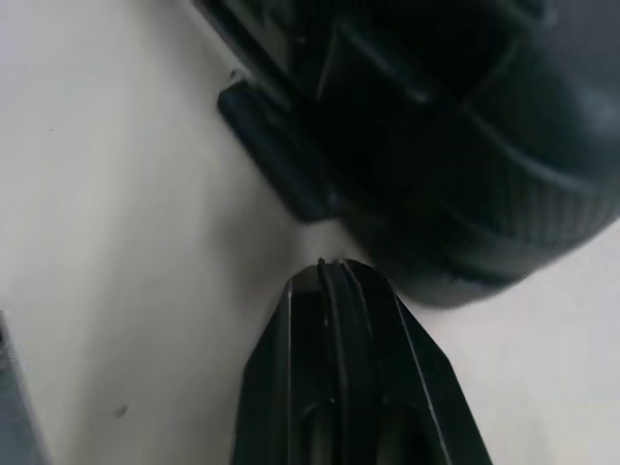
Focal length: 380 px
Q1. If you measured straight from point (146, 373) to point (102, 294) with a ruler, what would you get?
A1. Looks like 2.3 centimetres.

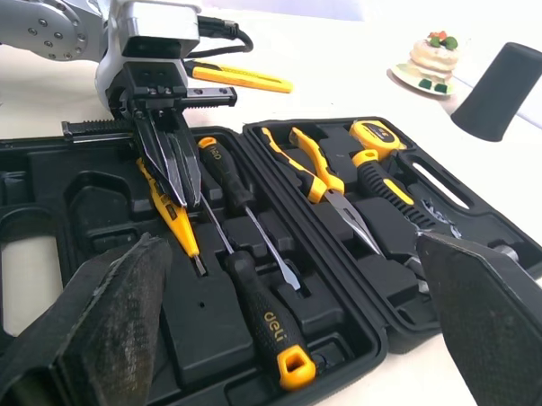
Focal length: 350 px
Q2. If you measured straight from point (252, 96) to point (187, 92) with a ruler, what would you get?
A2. Looks like 20.1 centimetres.

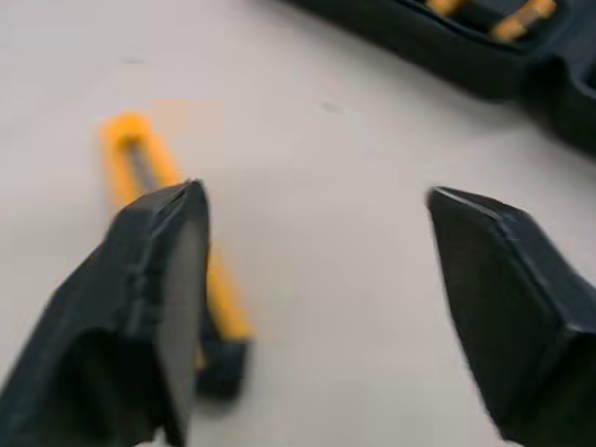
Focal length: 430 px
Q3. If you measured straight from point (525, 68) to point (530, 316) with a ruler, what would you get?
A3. Looks like 18.5 centimetres.

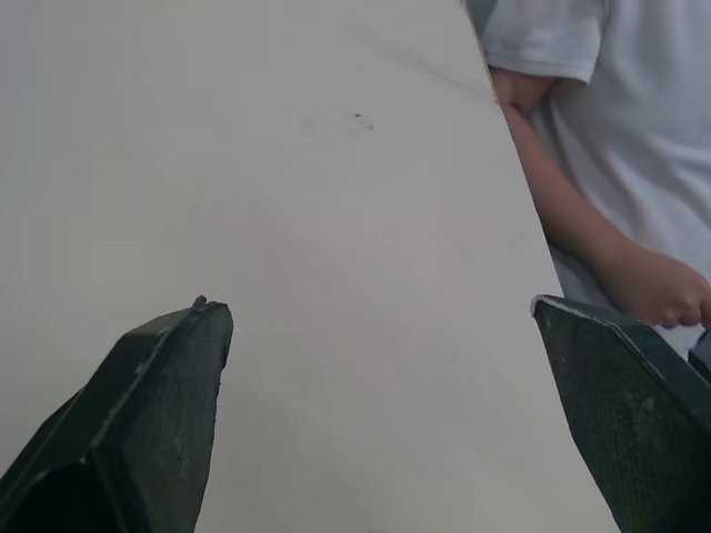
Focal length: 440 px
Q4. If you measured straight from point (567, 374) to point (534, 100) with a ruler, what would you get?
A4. Looks like 53.8 centimetres.

